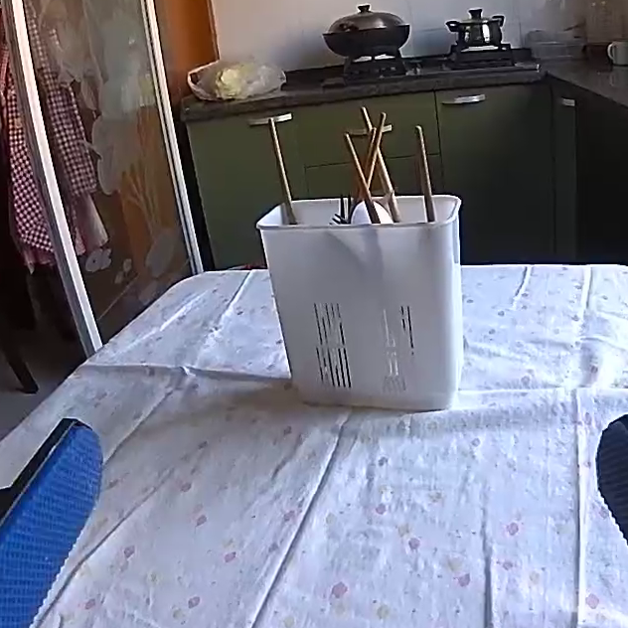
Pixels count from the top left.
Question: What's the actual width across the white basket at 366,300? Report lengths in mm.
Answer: Around 139 mm.

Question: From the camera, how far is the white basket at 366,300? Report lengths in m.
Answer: Around 0.441 m.

